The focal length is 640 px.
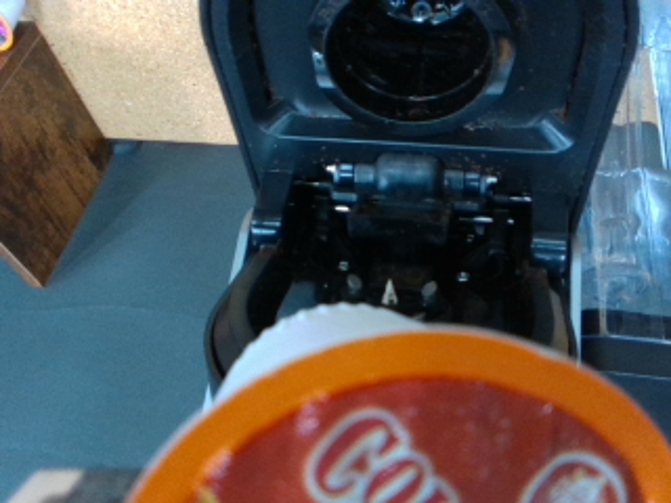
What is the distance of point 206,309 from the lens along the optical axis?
0.527 meters

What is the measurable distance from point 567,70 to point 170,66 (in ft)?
1.492

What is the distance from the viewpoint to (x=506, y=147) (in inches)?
8.18

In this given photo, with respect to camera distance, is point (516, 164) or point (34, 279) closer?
point (516, 164)

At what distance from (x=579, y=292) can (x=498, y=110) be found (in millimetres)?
66

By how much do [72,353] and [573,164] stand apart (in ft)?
1.464

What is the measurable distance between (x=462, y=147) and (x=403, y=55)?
0.119 ft

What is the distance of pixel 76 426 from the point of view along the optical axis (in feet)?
1.578

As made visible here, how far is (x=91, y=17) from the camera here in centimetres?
54.1

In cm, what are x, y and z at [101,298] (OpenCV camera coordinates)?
(-21.0, 4.1, 55.2)

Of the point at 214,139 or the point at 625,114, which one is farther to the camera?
the point at 214,139

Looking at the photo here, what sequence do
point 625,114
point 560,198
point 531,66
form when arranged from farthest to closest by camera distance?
point 625,114 > point 560,198 > point 531,66

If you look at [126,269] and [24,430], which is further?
[126,269]

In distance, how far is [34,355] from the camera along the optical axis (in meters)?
0.527

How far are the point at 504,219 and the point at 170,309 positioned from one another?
370 millimetres

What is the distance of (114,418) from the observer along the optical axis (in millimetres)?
480

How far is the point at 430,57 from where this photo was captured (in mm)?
211

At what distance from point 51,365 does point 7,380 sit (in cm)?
3.6

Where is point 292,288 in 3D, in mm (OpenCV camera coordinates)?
(-19, 14, 229)

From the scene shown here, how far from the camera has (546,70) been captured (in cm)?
18.8

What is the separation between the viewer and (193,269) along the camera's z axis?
0.555 metres

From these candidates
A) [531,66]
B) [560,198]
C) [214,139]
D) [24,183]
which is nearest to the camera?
[531,66]

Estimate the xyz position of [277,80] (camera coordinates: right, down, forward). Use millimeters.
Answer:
(-22, -56, 210)
